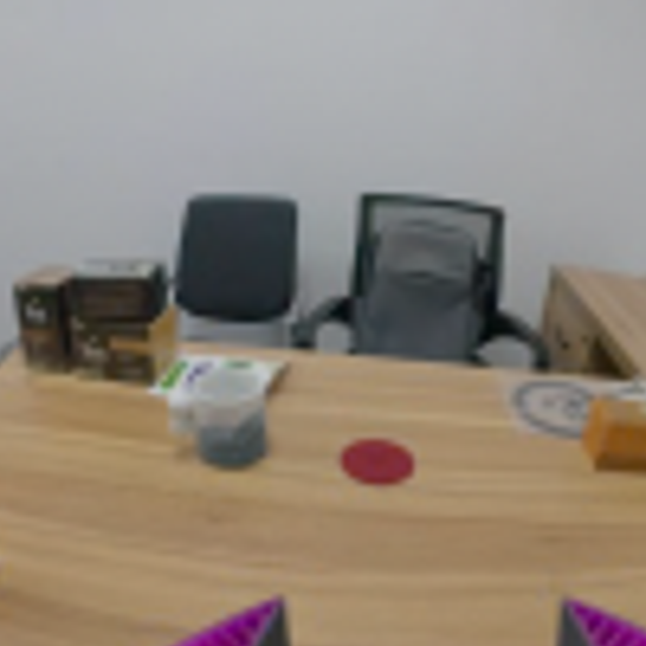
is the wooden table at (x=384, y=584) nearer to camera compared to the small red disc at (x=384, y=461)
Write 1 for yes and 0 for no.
1
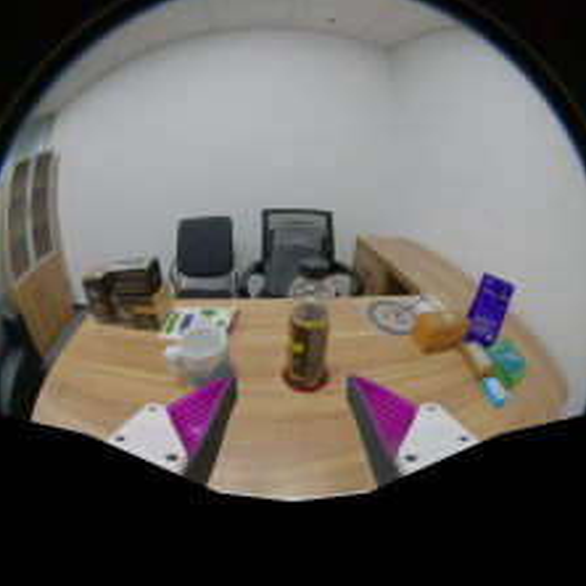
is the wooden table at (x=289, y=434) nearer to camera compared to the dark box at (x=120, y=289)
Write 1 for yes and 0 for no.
1
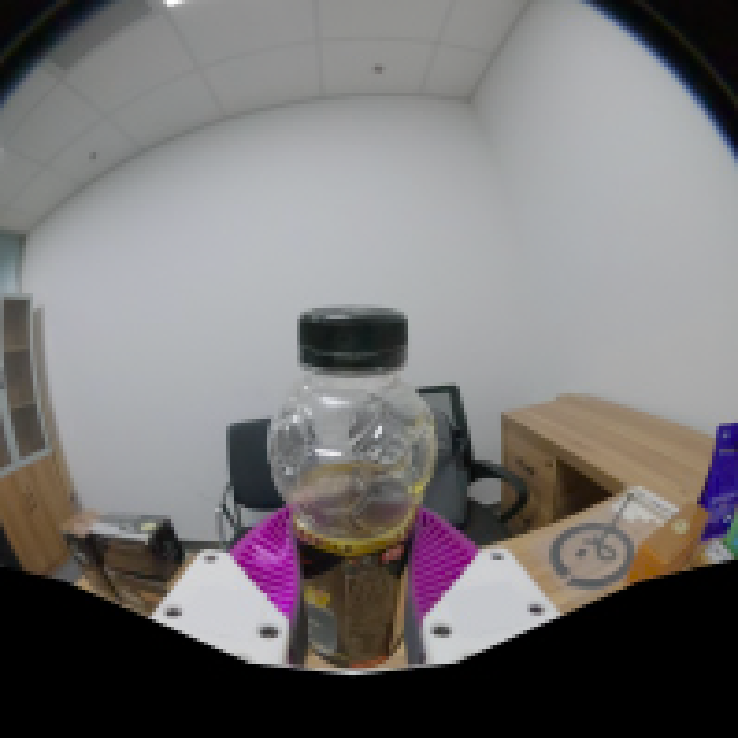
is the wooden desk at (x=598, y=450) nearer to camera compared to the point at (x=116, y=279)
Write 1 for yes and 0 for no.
1
